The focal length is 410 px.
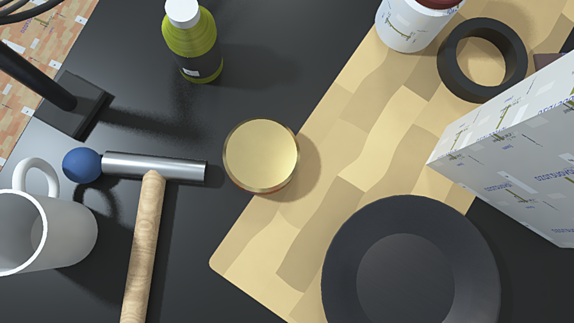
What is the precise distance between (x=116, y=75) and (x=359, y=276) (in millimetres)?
366

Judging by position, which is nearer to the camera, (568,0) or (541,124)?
(541,124)

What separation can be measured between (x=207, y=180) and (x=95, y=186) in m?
0.125

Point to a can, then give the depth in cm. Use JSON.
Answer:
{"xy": [261, 155], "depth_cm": 44.4}

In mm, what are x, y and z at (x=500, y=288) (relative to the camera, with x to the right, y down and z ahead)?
(232, 138, 446)

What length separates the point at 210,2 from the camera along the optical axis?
512mm

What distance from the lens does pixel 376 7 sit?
525mm

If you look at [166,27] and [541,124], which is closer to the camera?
[541,124]

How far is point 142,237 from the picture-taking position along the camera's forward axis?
0.430 meters

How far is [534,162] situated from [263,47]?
31.9 cm

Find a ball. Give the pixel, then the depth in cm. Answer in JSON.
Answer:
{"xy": [82, 165], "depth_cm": 42.7}

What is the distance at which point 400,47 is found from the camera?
19.59 inches

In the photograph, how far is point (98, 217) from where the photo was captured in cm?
45.6

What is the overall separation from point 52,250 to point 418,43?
44.1 centimetres

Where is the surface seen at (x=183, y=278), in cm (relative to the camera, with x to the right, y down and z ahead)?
(-11.4, 12.8, 44.9)

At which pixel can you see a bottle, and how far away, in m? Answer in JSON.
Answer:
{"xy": [193, 40], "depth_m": 0.399}

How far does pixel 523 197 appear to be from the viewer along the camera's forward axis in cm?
41.8

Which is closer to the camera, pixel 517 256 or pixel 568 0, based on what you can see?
pixel 517 256

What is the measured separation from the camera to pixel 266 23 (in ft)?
1.677

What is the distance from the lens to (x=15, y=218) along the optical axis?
0.410m
